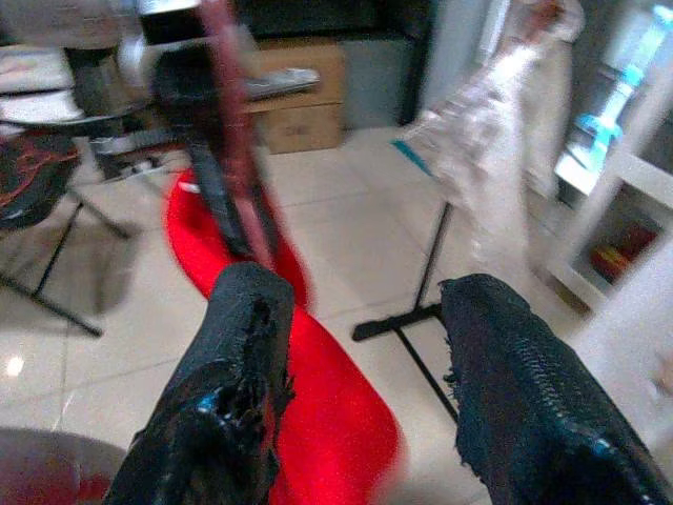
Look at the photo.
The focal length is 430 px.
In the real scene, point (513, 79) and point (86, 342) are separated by 1.100 m, point to point.
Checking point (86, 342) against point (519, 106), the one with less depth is point (519, 106).
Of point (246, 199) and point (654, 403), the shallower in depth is point (246, 199).
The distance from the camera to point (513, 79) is 0.591 m.
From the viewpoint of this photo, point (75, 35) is 0.195 m away.
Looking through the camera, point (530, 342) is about 0.069 m away.
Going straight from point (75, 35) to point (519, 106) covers 0.578 m.
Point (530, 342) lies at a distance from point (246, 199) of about 0.157 m.
